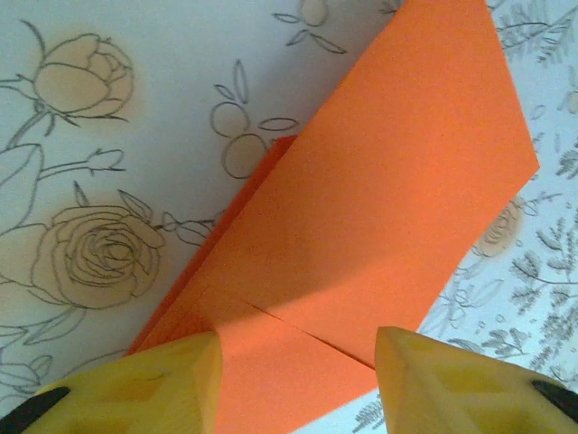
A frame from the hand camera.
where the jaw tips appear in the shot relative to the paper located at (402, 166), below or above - below
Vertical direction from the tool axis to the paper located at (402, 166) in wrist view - up
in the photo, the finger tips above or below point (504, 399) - above
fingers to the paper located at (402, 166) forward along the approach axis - 0.04 m
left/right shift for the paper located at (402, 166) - right: 0.03 m
